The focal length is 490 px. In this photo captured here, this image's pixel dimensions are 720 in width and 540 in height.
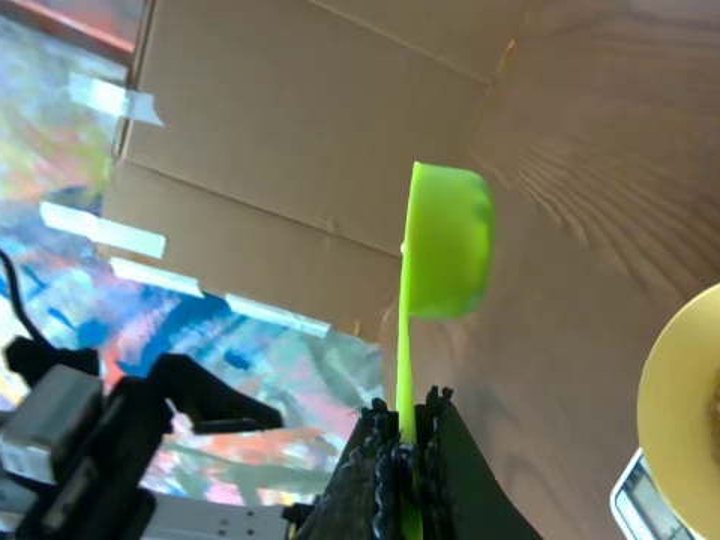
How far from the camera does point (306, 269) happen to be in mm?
1035

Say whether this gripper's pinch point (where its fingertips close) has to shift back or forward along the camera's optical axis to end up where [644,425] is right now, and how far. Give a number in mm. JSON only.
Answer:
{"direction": "forward", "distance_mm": 145}

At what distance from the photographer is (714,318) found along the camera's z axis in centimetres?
23.0

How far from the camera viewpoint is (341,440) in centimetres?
123.3

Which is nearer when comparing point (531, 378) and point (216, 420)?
point (216, 420)

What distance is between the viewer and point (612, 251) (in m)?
0.427

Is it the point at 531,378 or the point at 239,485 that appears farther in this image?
the point at 239,485

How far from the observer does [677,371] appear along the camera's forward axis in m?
0.244

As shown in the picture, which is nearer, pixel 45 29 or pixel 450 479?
pixel 450 479

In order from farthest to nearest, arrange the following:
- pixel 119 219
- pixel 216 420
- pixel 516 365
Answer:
pixel 119 219, pixel 516 365, pixel 216 420

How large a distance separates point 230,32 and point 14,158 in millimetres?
467

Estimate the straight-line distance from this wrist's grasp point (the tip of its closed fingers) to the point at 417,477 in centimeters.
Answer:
2.9

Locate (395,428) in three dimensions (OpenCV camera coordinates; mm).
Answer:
(6, 26, 80)

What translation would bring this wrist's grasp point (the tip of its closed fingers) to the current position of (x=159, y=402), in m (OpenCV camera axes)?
(-0.135, 0.051, 0.227)

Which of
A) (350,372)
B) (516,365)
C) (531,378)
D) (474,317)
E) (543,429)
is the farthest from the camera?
(350,372)

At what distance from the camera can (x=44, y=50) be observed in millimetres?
858

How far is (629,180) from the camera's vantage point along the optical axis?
436mm

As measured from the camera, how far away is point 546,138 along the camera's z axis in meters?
0.620

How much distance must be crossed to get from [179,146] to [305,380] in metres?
0.580

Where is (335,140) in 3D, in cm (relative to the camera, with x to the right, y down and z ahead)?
(-4.4, -24.4, 92.2)

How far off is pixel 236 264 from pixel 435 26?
59.9 cm

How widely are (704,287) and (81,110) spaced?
979 millimetres

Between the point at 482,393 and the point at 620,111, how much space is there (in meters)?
0.345

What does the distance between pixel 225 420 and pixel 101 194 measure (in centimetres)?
78.6

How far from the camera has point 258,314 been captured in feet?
3.541

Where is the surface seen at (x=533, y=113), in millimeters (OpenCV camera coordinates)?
(251, -227, 685)

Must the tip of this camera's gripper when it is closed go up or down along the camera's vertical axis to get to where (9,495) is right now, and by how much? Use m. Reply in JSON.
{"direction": "down", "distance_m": 0.089}
